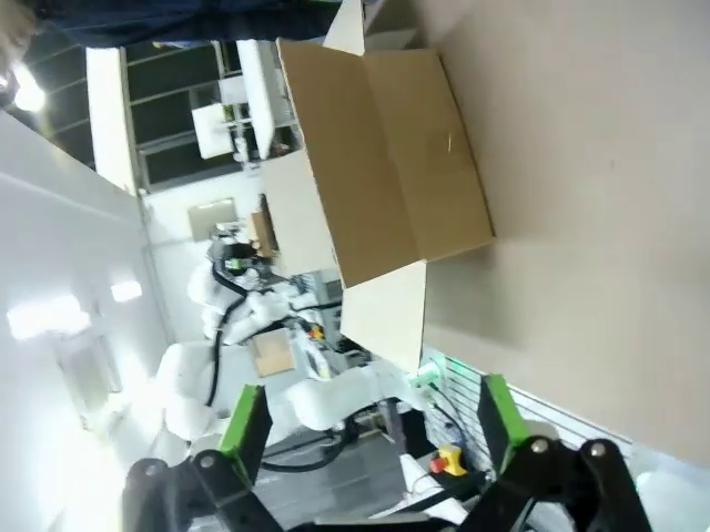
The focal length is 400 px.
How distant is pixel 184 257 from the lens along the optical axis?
5.589 meters

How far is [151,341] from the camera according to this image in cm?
437.4

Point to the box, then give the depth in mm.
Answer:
[388, 155], 407 mm

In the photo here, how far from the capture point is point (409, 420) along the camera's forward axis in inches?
90.65

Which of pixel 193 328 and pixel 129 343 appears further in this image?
pixel 193 328

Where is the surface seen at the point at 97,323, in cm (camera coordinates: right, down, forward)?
(-227.4, 42.2, 300.5)

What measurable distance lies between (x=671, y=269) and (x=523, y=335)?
22.6cm

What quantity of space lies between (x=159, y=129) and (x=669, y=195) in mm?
6278

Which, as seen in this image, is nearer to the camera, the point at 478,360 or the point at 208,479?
the point at 208,479

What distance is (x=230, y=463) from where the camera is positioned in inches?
3.84

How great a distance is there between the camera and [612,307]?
308mm

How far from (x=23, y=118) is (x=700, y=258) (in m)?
5.322

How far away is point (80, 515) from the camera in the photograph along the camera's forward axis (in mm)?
1671

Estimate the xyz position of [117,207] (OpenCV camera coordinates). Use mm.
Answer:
(-2951, -833, 4312)

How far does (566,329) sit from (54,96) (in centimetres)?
595.0

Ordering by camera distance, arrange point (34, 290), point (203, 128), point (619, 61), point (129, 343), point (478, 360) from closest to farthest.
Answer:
point (619, 61)
point (478, 360)
point (34, 290)
point (129, 343)
point (203, 128)

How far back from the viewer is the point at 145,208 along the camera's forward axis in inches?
208.08

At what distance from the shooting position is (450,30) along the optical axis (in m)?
0.403
